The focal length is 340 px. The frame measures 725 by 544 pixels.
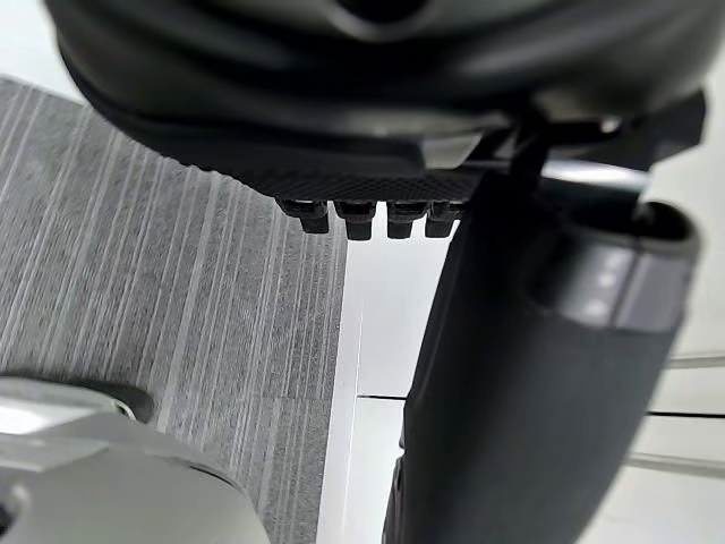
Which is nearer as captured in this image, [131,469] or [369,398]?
[131,469]

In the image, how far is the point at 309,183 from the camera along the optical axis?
0.070m

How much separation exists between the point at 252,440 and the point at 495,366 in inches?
24.97

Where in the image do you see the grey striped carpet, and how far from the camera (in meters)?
[148,295], 0.536 meters

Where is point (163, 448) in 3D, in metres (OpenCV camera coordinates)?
(-0.102, 0.075, 0.160)

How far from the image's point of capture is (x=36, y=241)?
18.56 inches

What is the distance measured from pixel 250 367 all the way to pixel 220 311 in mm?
114

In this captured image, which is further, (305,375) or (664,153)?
(305,375)

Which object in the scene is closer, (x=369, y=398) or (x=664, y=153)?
(x=664, y=153)

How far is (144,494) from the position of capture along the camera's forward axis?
0.124 meters

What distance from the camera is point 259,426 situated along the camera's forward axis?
0.595m

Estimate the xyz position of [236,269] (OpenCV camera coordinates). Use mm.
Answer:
(-262, -38, 618)

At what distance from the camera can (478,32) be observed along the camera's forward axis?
1.59 inches

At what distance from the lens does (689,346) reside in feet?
0.766

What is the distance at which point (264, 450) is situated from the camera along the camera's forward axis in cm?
59.3

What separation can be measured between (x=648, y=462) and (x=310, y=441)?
539mm

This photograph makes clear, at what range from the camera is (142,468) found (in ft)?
0.439
